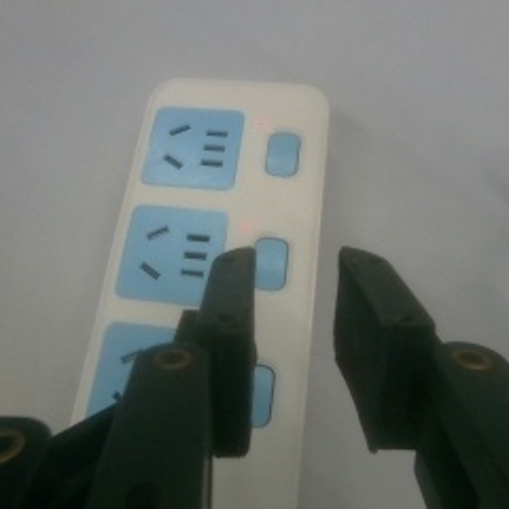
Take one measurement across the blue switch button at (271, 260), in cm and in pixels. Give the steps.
Physical size ≈ 1.8 cm
Edges: (271, 238), (271, 289)
Size in pixels = 289 - 238 = 51 px
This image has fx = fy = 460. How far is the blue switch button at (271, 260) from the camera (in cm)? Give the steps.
Distance = focal length * physical size / size in pixels = 460 * 1.8 / 51 = 16.2 cm
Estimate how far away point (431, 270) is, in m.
0.180
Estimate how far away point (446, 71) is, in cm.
21.2
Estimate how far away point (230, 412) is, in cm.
7.9
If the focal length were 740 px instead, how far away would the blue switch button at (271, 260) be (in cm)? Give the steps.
Distance = focal length * physical size / size in pixels = 740 * 1.8 / 51 = 26.1 cm
